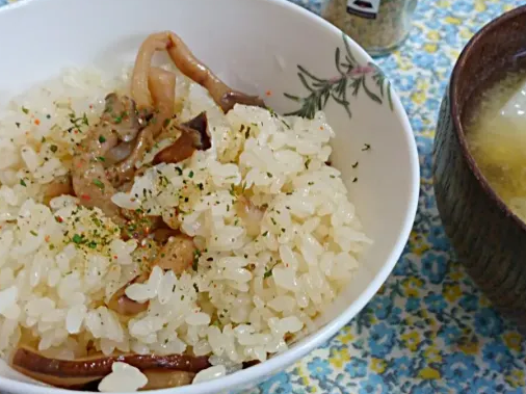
The 3D distance between the mushroom piece at (97, 365) and the cooked white rice at (193, 195) comes to 50 millimetres.
The estimated depth of the mushroom piece at (97, 365) from the camera is 211 millimetres.
